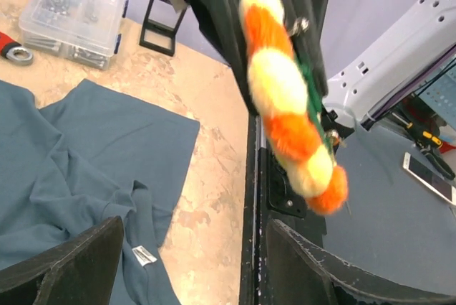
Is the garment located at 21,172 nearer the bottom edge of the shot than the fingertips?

No.

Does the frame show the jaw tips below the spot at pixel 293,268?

No.

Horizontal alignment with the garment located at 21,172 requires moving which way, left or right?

Hmm, left.

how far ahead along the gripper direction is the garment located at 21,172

About 158 millimetres.

